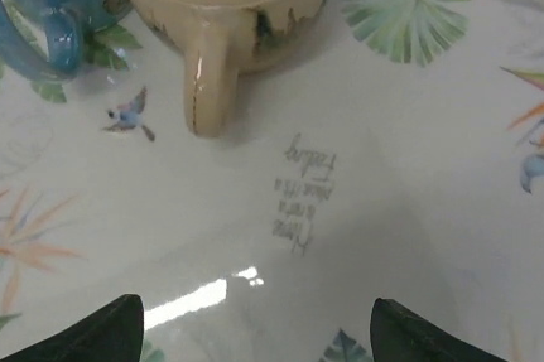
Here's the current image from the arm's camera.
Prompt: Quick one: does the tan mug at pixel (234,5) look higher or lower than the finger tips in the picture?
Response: Higher.

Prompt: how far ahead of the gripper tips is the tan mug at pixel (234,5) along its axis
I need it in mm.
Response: 118

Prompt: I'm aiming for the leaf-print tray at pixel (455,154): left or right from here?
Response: right

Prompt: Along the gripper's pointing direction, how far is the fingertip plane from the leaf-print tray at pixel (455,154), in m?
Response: 0.13

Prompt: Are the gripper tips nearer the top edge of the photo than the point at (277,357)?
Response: Yes.

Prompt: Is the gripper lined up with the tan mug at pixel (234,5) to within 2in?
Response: Yes.

